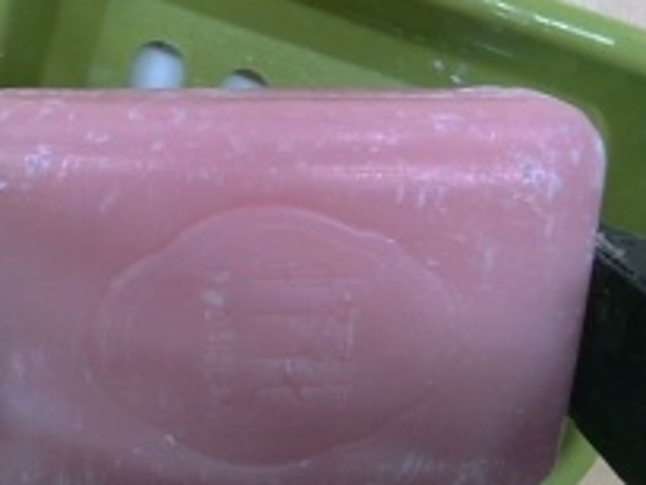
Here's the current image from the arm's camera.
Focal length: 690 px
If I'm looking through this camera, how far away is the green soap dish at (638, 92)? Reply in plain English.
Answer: It's 4.9 inches away.
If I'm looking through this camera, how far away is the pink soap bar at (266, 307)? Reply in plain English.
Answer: It's 2.7 inches away.
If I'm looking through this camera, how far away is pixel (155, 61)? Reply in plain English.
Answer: It's 5.0 inches away.
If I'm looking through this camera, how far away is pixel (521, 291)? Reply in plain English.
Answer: It's 2.9 inches away.
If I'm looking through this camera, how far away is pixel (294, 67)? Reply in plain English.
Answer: It's 5.1 inches away.
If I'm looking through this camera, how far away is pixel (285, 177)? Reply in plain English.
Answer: It's 2.5 inches away.
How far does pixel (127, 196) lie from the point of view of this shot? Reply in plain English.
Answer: Roughly 2.4 inches.
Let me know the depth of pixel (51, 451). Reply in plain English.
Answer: Depth: 2.8 inches.
